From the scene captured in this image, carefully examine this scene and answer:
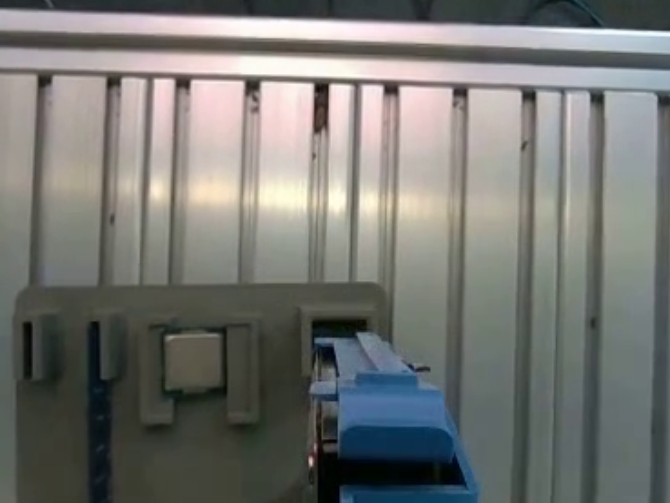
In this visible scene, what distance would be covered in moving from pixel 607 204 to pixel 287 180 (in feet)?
0.606

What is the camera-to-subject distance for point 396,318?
411mm

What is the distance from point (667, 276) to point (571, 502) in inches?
5.56

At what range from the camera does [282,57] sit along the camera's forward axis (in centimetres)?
41.8

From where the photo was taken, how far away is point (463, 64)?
16.51 inches

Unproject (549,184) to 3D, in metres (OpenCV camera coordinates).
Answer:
(0.124, -0.039, 0.419)

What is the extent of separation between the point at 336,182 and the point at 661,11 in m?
1.127

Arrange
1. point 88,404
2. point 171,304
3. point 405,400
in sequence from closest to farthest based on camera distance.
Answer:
point 405,400 < point 88,404 < point 171,304

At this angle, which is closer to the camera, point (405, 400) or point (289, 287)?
point (405, 400)

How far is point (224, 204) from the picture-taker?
41.3 centimetres

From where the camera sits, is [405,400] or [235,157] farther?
[235,157]

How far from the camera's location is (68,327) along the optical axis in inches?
15.52

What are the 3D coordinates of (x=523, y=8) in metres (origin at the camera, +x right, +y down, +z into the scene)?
(0.334, -0.430, 1.287)

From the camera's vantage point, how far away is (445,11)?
128.1cm

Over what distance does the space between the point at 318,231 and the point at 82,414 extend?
0.167 m

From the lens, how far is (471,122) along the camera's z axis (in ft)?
1.376

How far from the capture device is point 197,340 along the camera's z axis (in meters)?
0.390

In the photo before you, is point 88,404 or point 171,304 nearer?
point 88,404

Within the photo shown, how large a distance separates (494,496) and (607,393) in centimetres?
8.8

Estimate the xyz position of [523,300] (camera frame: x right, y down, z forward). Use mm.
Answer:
(109, 28, 417)

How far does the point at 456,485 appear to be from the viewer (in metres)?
0.115

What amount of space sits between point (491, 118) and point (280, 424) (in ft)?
0.693

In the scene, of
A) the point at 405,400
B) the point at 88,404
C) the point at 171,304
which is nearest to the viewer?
the point at 405,400
